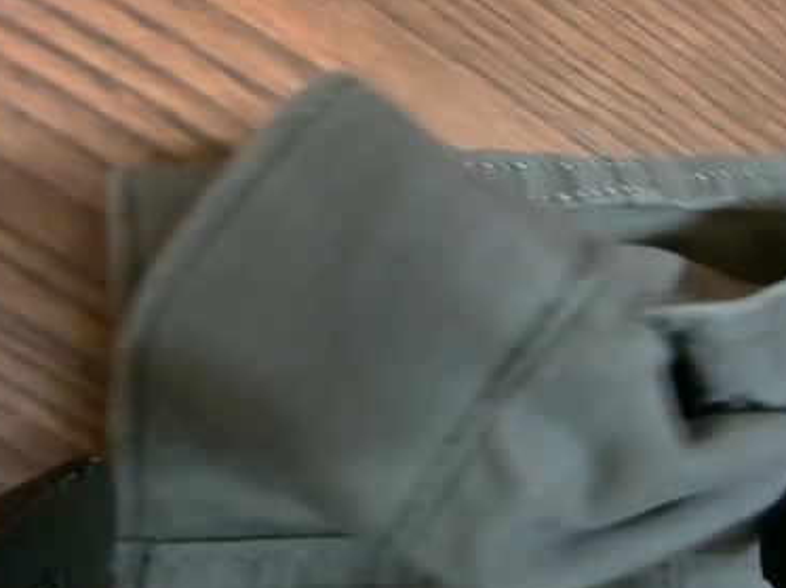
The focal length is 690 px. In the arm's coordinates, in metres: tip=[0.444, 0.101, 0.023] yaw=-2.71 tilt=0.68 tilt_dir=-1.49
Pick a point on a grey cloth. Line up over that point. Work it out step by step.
Grey cloth: at (422, 466)
Going straight down, the gripper lands at: (418, 486)
Gap right in the picture ≈ 0.000 m
Gap up in the picture ≈ 0.003 m
Picture right, in the arm's axes = (cos(yaw), sin(yaw)) = (cos(-2.71), sin(-2.71)) = (-0.908, -0.418)
Picture up, in the arm's axes = (-sin(yaw), cos(yaw)) = (0.418, -0.908)
Move = gap right × picture right + gap up × picture up = 0.000 × (-0.908, -0.418) + 0.003 × (0.418, -0.908) = (0.001, -0.003) m
Target = tip + move = (0.444, 0.101) + (0.001, -0.003) = (0.445, 0.098) m
Distance to move = √(0.001² + (-0.003)²) = 0.003 m
Lined up already (within 0.02 m)? 0.003 < 0.02, so yes
